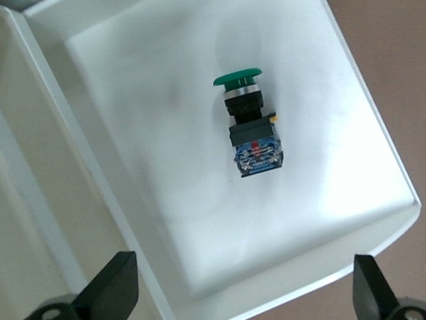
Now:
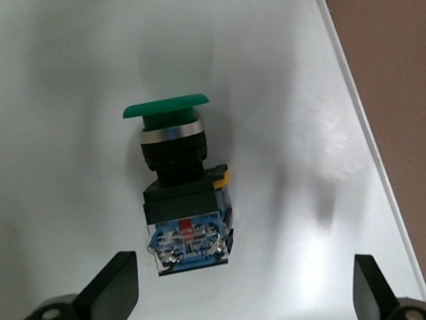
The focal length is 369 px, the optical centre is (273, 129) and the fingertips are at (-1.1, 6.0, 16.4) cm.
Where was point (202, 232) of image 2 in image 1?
[265, 148]
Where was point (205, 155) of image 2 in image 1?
[262, 105]
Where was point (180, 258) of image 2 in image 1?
[253, 165]
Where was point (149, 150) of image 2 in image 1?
[230, 102]
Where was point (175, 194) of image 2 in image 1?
[247, 127]
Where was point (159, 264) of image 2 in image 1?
[240, 170]
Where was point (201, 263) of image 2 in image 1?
[265, 168]
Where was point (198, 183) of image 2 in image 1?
[260, 120]
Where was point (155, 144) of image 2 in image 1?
[233, 98]
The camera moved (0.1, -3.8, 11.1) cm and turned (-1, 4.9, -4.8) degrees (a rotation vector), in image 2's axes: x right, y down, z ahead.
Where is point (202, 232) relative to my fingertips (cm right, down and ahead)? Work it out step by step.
In image 1: (265, 148)
Lens distortion: small
Corrected for the turn = (265, 148) rotated by (1, -4.9, 4.8) degrees = (232, 140)
Disparity in y = 140 - 232 = -92 px
Pixels from centre = 140 - 129 = 11 px
Depth = (focal length * move down - pixels from centre * move ahead) / disparity = (369 * (-3.8) - 11 * 11.1) / (-92) = (-1402.2 - 122.1) / (-92) = -1524.3 / (-92) = 16.6 cm
Right of the camera = (x - centre x) * depth / focal length = (202 - 273) * 16.6 / 369 = -3.2 cm
Down from the camera = (y - centre y) * depth / focal length = (232 - 129) * 16.6 / 369 = 4.6 cm
Offset = (right, down, depth) - fingertips = (-3.2, 4.6, 16.6) - (-1.1, 6.0, 16.4) = (-2.1, -1.4, 0.2) cm
Would the fingertips close on that exact spot? maybe
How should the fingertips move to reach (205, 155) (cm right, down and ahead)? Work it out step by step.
In image 1: (262, 105)
Lens distortion: small
Corrected for the turn = (262, 105) rotated by (1, -4.9, 4.8) degrees = (233, 96)
Disparity in y = 96 - 155 = -59 px
Pixels from centre = 96 - 129 = -33 px
Depth = (focal length * move down - pixels from centre * move ahead) / disparity = (369 * (-3.8) - (-33) * 11.1) / (-59) = (-1402.2 - (-366.3)) / (-59) = -1035.9 / (-59) = 17.6 cm
Right of the camera = (x - centre x) * depth / focal length = (205 - 273) * 17.6 / 369 = -3.2 cm
Down from the camera = (y - centre y) * depth / focal length = (155 - 129) * 17.6 / 369 = 1.2 cm
Offset = (right, down, depth) - fingertips = (-3.2, 1.2, 17.6) - (-1.1, 6.0, 16.4) = (-2.1, -4.8, 1.2) cm
Would the fingertips close on that exact spot? no
